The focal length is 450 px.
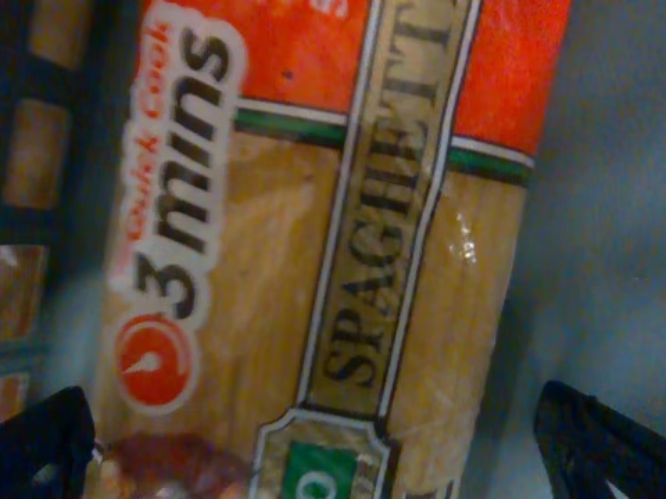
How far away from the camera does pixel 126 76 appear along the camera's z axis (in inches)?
4.76

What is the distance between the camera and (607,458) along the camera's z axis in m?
0.074

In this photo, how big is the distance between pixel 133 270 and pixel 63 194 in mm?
48

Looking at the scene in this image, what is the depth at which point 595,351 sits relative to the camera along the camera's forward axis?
95 millimetres

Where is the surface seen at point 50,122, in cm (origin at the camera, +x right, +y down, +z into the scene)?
(-7.0, -3.2, 10.9)

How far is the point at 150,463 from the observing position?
3.45 inches

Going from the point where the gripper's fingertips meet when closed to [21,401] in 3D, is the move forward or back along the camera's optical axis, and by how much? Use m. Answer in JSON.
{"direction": "forward", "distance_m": 0.025}

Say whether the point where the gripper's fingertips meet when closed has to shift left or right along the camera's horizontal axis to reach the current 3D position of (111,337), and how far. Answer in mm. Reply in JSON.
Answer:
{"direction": "left", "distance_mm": 41}

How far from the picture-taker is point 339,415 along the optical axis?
83mm

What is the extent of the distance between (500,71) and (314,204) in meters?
0.039

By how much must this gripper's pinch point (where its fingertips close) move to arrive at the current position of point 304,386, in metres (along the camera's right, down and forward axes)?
(-0.001, -0.009, -0.013)

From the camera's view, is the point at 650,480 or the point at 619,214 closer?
the point at 650,480

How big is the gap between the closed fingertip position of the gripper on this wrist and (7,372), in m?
0.085

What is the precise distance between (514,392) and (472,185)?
0.050 m

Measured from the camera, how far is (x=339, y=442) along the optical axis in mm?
83

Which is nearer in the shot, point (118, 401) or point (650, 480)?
point (650, 480)

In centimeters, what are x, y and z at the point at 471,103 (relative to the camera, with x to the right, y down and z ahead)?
(2.3, -2.5, 7.7)

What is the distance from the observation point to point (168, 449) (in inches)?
3.39

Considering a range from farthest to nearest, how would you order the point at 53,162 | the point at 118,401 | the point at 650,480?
the point at 53,162 → the point at 118,401 → the point at 650,480

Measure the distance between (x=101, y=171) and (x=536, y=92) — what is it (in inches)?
4.18

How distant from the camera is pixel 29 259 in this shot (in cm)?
11.3

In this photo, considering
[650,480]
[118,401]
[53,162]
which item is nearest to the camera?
[650,480]

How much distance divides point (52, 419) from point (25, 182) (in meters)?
0.061

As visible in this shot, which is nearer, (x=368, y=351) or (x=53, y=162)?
(x=368, y=351)

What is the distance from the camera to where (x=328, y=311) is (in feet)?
0.266

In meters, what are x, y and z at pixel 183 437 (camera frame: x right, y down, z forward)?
(-0.029, 0.036, 0.085)
